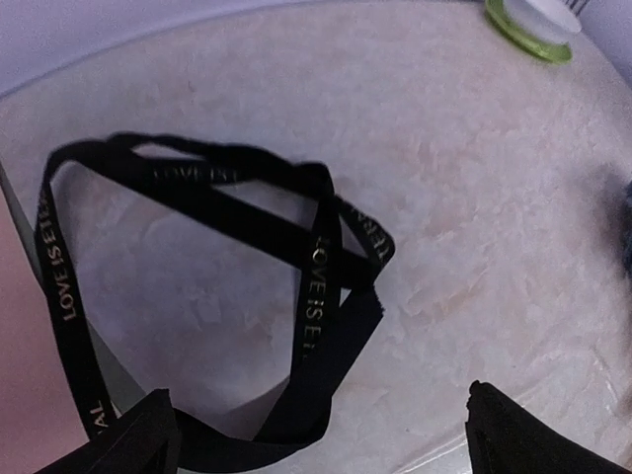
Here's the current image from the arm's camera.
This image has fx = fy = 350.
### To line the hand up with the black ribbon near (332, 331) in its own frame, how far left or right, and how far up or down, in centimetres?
0.8 cm right, 4.9 cm down.

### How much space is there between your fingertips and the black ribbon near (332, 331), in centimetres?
10.5 cm.

